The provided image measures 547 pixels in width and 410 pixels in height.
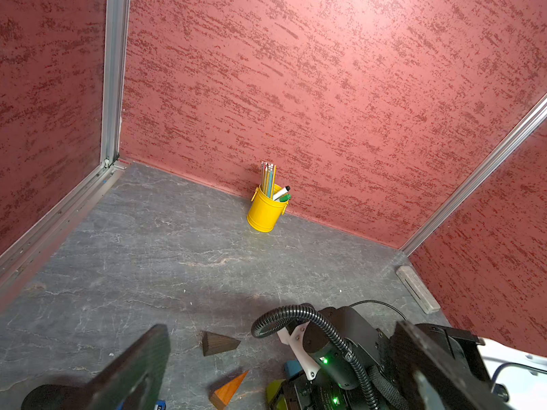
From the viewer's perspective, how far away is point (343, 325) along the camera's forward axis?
0.242m

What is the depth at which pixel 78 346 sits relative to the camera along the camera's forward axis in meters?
0.350

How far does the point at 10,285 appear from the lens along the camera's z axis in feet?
1.277

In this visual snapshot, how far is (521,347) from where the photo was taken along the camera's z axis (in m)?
0.632

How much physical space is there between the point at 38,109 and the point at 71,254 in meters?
0.247

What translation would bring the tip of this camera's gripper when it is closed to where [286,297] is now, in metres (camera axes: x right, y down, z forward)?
(0.029, 0.165, 0.475)

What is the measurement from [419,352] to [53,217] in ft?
2.269

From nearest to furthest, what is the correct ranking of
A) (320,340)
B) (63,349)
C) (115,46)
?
(320,340)
(63,349)
(115,46)

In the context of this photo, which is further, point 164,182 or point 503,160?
point 503,160

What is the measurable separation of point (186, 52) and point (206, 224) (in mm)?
416

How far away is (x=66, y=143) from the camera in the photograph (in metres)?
0.519

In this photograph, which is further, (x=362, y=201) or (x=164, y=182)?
(x=362, y=201)

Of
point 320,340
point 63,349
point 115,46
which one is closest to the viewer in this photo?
point 320,340

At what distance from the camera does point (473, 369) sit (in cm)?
22.0

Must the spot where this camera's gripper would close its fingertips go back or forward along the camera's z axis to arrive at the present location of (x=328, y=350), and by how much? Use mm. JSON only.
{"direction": "forward", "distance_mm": 144}

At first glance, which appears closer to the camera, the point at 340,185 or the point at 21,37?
the point at 21,37

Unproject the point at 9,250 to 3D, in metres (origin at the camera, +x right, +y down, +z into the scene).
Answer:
(-0.485, 0.079, 0.443)

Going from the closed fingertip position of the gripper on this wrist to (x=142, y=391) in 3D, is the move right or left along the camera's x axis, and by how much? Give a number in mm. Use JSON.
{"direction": "left", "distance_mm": 50}

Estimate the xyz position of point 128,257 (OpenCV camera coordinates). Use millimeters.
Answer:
(-293, 100, 480)

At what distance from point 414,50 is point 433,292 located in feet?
2.693

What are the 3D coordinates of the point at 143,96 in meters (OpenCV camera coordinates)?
(-0.352, -0.277, 0.639)

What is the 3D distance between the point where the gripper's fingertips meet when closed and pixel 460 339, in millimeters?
256

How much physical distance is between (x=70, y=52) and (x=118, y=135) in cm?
25.5

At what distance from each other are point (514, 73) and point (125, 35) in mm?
1076

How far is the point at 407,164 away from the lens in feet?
2.646

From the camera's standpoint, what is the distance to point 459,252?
33.47 inches

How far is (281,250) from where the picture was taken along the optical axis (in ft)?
2.269
